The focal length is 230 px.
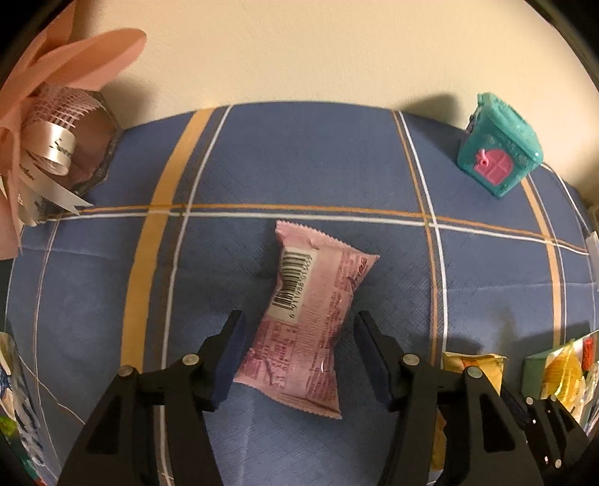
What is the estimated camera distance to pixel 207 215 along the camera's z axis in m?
0.171

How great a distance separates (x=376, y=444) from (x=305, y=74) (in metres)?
0.342

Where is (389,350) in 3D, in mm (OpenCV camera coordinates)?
(36, 37, 81)

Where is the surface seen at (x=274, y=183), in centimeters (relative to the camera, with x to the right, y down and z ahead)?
(-1.9, -5.9, 18.0)

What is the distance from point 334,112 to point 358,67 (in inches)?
2.47

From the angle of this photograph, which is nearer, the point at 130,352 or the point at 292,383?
the point at 292,383

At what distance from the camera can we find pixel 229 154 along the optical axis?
0.635 ft

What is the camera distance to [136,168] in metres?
0.197

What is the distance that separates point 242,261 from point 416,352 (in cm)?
13.7

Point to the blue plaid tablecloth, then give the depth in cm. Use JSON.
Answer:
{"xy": [300, 157], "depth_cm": 19.0}

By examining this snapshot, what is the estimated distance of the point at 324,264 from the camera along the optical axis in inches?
5.17

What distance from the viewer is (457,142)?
20.8 centimetres

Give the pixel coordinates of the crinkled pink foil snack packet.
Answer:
[307, 318]

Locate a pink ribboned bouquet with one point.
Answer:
[49,123]

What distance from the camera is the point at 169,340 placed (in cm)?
13.9

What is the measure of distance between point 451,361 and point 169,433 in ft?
0.495

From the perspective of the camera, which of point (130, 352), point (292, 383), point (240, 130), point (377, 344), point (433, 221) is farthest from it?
point (240, 130)

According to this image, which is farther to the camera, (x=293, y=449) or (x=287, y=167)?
(x=287, y=167)

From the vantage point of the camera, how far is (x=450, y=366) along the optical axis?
10.7 centimetres

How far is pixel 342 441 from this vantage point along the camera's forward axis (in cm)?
11.5
